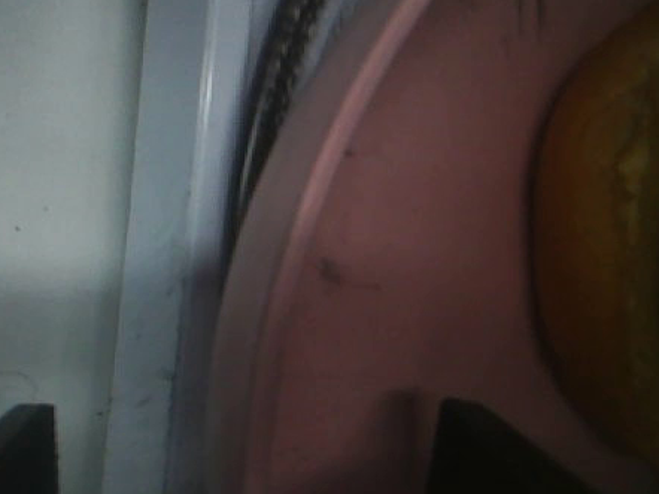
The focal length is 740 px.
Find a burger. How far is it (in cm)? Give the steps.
Pixel: (625, 233)
Edge pixels: (625, 23), (625, 452)
Size in pixels = 452 - 23 = 429 px
Actual size: about 9.1 cm
Depth = focal length * actual size / size in pixels = 740 * 9.1 / 429 = 15.7 cm
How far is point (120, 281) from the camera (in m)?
0.167
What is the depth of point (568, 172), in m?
0.152
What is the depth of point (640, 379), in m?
0.150
